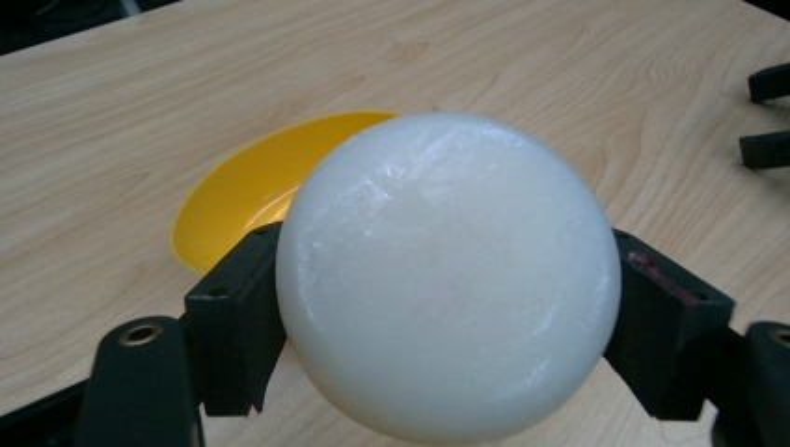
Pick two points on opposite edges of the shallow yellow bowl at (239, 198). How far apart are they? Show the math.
Actual size ≈ 10.7 cm
Edges: (171, 246), (364, 112)
Apparent size = √((364 - 171)² + (246 - 112)²) = 235 px
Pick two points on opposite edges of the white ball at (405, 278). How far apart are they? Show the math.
Actual size ≈ 6.3 cm
Edges: (276, 278), (619, 278)
Apparent size = 619 - 276 = 343 px
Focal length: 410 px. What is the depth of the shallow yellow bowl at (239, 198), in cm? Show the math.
Depth = focal length × actual size / apparent size = 410 × 10.7 / 235 = 18.7 cm
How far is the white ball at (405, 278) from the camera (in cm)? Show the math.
Depth = focal length × actual size / apparent size = 410 × 6.3 / 343 = 7.5 cm
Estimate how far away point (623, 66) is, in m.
0.326
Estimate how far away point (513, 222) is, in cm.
7.3
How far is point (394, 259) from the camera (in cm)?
7.1
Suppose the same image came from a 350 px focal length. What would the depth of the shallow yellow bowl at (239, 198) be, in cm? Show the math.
Depth = focal length × actual size / apparent size = 350 × 10.7 / 235 = 15.9 cm
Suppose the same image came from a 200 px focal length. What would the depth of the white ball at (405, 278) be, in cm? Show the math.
Depth = focal length × actual size / apparent size = 200 × 6.3 / 343 = 3.7 cm
